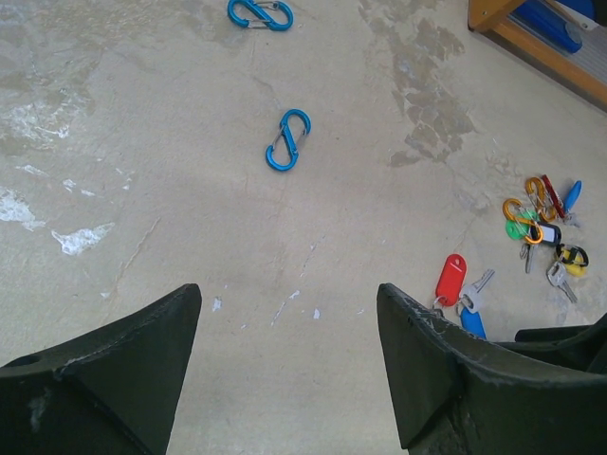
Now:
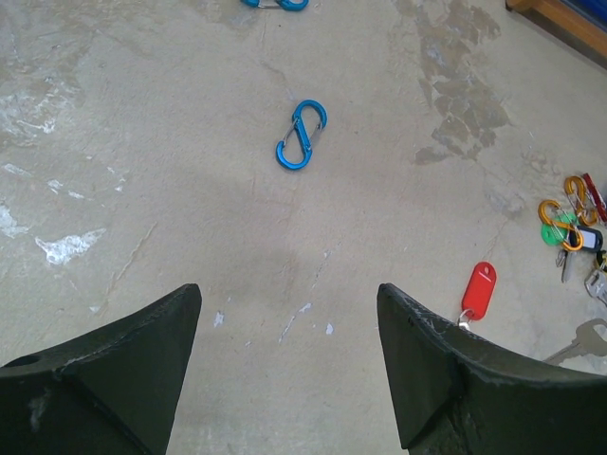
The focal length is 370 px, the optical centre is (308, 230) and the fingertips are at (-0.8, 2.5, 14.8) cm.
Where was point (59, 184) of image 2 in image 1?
[72, 183]
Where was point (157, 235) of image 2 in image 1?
[161, 229]
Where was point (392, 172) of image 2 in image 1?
[370, 174]
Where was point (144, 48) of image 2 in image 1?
[147, 63]
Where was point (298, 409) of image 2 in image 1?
[289, 387]
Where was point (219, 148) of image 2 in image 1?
[215, 151]
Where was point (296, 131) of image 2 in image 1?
[283, 137]
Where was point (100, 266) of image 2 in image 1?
[109, 257]
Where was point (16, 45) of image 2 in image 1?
[34, 61]
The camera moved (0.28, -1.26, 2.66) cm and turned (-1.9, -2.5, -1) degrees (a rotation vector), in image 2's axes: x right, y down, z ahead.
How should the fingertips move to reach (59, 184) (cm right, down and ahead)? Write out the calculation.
Same point in image 1: (72, 183)
Lens distortion: small
Corrected for the turn = (72, 183) rotated by (1.9, 2.5, 1) degrees = (94, 168)
Parallax in x = 94 − 59 = 35 px
Pixels from centre = 94 − 308 = -214 px
Depth = (focal length × move right − pixels from centre × move ahead) / parallax = (370 × 0.28 − (-214) × 2.66) / 35 = (103.6 − (-569.24)) / 35 = 672.84 / 35 = 19.2 cm
Right of the camera ≈ -13.1 cm
Down from the camera ≈ -2.4 cm
From the fingertips = (right, down, depth) − fingertips = (-13.1, -2.4, 19.2) − (-0.8, 2.5, 14.8) = (-12.3, -4.9, 4.4) cm
If I closed now, would that point be between the fingertips? no
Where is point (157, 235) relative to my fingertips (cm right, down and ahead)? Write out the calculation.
Same point in image 1: (161, 229)
Lens distortion: small
Corrected for the turn = (161, 229) rotated by (1.9, 2.5, 1) degrees = (179, 214)
Parallax in x = 179 − 157 = 22 px
Pixels from centre = 179 − 308 = -129 px
Depth = (focal length × move right − pixels from centre × move ahead) / parallax = (370 × 0.28 − (-129) × 2.66) / 22 = (103.6 − (-343.14)) / 22 = 446.74 / 22 = 20.3 cm
Right of the camera = (x − centre x) × depth / focal length = (157 − 308) × 20.3 / 370 = -8.3 cm
Down from the camera = (y − centre y) × depth / focal length = (235 − 230) × 20.3 / 370 = 0.3 cm
From the fingertips = (right, down, depth) − fingertips = (-8.3, 0.3, 20.3) − (-0.8, 2.5, 14.8) = (-7.5, -2.2, 5.5) cm
If I closed now, would that point be between the fingertips? no
